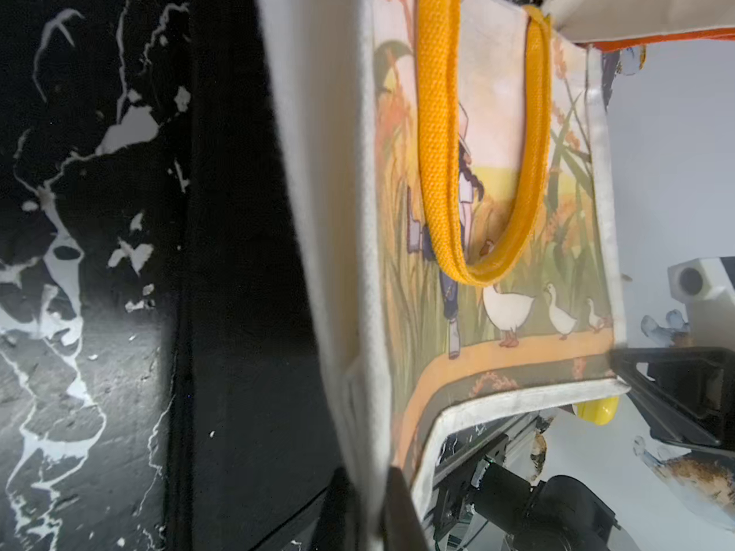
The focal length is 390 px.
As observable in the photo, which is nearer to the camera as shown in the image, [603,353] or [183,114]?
[183,114]

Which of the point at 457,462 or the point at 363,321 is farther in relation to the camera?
the point at 457,462

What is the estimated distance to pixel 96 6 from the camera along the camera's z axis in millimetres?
121

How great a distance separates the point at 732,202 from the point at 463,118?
24.16 inches

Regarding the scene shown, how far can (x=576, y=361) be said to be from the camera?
0.280m

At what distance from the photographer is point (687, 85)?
632 millimetres

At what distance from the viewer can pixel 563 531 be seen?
413mm

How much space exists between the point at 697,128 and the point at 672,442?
562 mm

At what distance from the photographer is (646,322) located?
2.156 ft

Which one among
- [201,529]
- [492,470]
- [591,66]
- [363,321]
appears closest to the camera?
[363,321]

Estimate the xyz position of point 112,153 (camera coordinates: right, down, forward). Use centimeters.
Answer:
(-8.8, -4.0, 13.4)

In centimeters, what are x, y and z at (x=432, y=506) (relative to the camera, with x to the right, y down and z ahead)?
(7.3, 24.3, 44.2)

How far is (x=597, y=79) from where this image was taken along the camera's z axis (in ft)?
1.195

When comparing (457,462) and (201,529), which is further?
(457,462)

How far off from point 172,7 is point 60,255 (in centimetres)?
8.9

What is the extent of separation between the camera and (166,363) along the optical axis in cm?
16.5

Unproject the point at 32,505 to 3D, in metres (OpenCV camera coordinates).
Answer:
(-0.120, 0.077, 0.141)

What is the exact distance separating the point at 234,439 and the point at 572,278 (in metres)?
0.256

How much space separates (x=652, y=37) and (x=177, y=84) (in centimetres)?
39.0

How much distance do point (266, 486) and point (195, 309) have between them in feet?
0.379

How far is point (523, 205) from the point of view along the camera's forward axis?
0.271m

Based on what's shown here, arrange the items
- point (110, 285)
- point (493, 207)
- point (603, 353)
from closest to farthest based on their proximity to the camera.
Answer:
1. point (110, 285)
2. point (493, 207)
3. point (603, 353)

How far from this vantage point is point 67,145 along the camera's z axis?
0.124 meters
